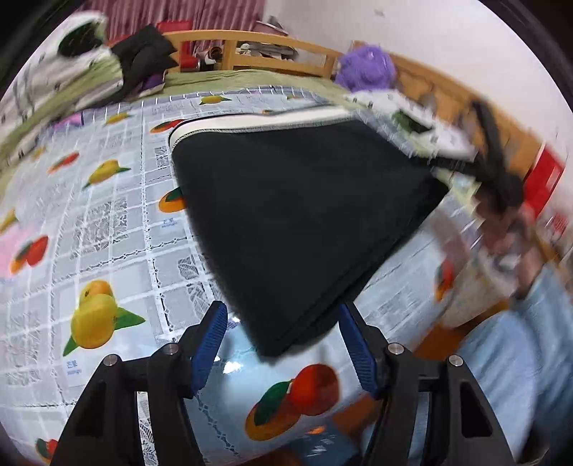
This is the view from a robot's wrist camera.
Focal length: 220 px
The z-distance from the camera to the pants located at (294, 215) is 0.18 meters.
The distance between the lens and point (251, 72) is 0.82 meters.
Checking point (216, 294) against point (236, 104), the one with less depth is point (216, 294).
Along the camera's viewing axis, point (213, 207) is 0.17 meters out.
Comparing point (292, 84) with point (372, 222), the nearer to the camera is point (372, 222).
